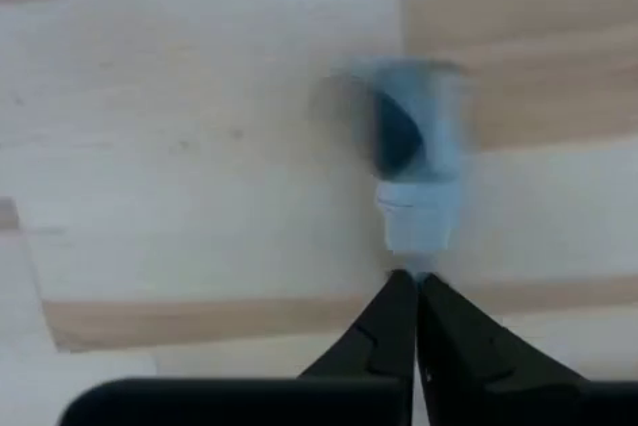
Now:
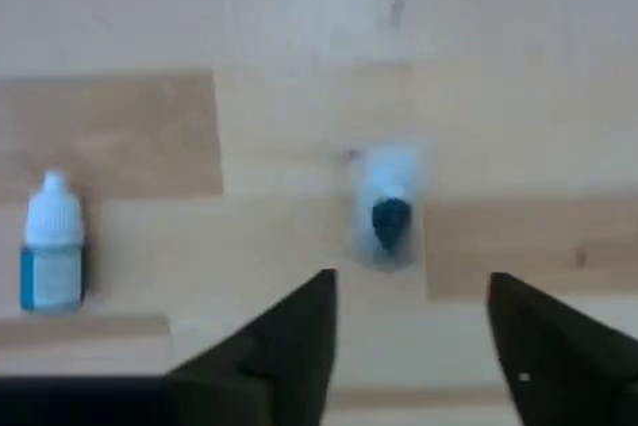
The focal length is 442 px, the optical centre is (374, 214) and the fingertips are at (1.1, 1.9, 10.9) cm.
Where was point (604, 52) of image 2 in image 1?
out of view
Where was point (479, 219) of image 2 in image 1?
[495, 8]
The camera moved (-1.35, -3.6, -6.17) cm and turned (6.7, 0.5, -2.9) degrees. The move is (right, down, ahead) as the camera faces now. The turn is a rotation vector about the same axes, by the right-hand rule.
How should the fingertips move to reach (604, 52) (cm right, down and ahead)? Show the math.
In image 1: out of view, so can't triangulate
Depth by eye ≈ 15.6 cm
Right of the camera = (x - centre x) · depth / focal length = (604 - 374) · 15.6 / 442 = 8.1 cm
Down from the camera = (y - centre y) · depth / focal length = (52 - 214) · 15.6 / 442 = -5.7 cm
From the fingertips = (right, down, depth) - fingertips = (8.1, -5.7, 15.6) - (1.1, 1.9, 10.9) = (7.0, -7.6, 4.7) cm
If I closed now, would that point be between the fingertips? no
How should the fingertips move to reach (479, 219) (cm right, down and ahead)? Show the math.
In image 1: (495, 8)
Lens distortion: small
Corrected for the turn = (495, 8) rotated by (-6.7, -0.5, 2.9) degrees = (494, 74)
Shift in y = 74 - 219 = -145 px
Pixels from centre = 74 - 214 = -140 px
Depth = (focal length · move down - pixels from centre · move ahead) / shift = (442 · (-3.6) - (-140) · (-6.17)) / (-145) = (-1591.2 - 863.8) / (-145) = -2455 / (-145) = 16.9 cm
Right of the camera = (x - centre x) · depth / focal length = (479 - 374) · 16.9 / 442 = 4.0 cm
Down from the camera = (y - centre y) · depth / focal length = (219 - 214) · 16.9 / 442 = 0.2 cm
From the fingertips = (right, down, depth) - fingertips = (4.0, 0.2, 16.9) - (1.1, 1.9, 10.9) = (2.9, -1.7, 6.0) cm
If I closed now, would that point be between the fingertips? no
